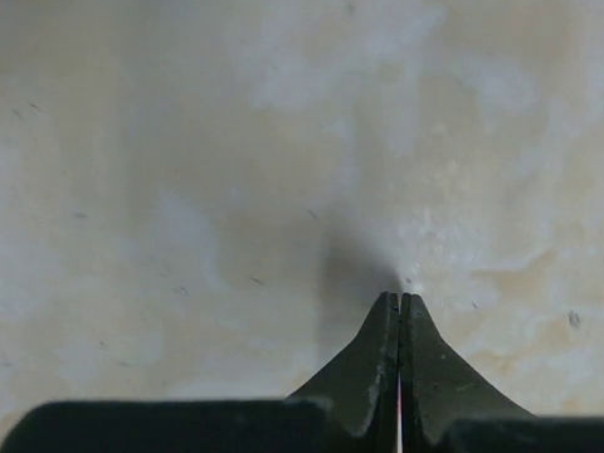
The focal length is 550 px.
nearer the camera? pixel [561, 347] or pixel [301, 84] pixel [301, 84]
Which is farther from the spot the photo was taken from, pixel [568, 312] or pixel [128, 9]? pixel [568, 312]
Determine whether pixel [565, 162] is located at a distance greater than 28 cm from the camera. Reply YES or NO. NO
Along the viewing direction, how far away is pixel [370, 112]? 13.8 cm
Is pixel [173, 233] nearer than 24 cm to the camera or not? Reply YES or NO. YES
